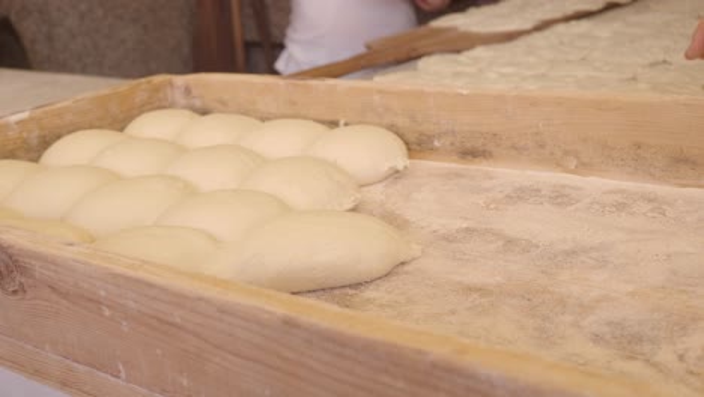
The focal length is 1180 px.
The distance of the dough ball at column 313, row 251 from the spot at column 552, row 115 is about 10.5 in.
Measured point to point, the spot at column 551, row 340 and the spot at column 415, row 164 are 13.0 in apart.
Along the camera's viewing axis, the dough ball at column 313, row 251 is 33.6 in out.
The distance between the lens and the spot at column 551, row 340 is 30.5 in.
